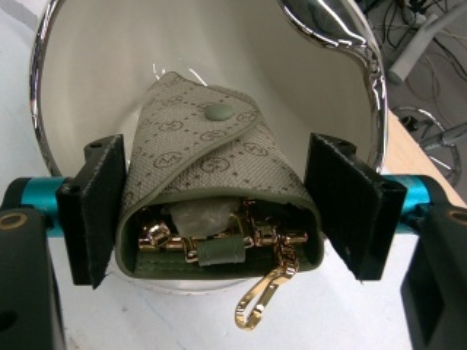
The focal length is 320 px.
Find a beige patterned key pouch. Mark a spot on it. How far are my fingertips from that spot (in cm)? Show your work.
Where the fingertips would meet: at (215, 193), depth ≈ 11.2 cm
Beige patterned key pouch: at (218, 204), depth ≈ 8.8 cm
Forward = object depth - fingertip depth = 8.8 - 11.2 = -2.4 cm
Right of the fingertips ≈ -0.1 cm
Down from the fingertips ≈ 0.2 cm
Straight-line distance = √(forward² + right² + down²) = √((-2.4)² + (-0.1)² + 0.2²) = 2.4 cm
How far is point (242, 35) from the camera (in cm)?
14.4
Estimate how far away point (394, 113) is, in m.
1.172
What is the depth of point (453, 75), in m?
1.391
